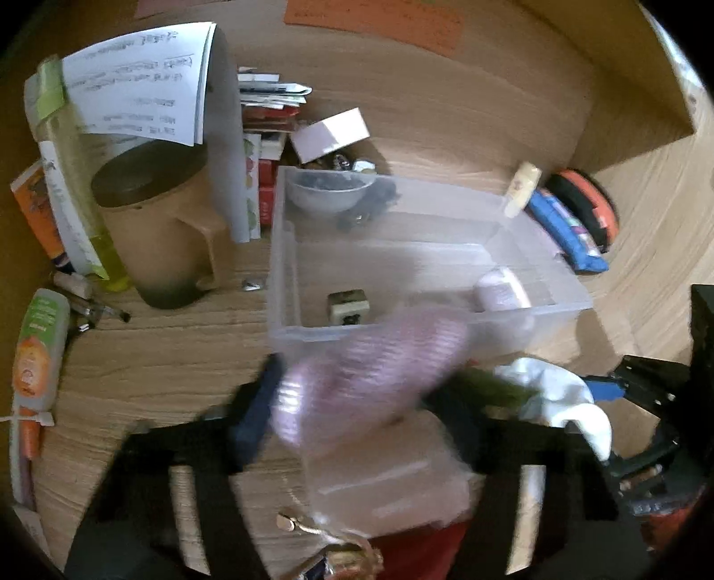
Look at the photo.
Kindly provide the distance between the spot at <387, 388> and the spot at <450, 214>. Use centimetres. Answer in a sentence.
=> I'd say 23.4 cm.
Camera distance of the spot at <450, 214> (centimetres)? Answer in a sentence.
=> The spot at <450, 214> sits about 27.3 cm away.
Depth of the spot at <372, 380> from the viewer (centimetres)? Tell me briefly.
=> Approximately 8.8 cm.
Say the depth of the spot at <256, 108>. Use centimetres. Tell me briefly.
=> Roughly 15.4 cm from the viewpoint.
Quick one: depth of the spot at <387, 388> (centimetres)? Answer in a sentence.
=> That's 8.8 cm.
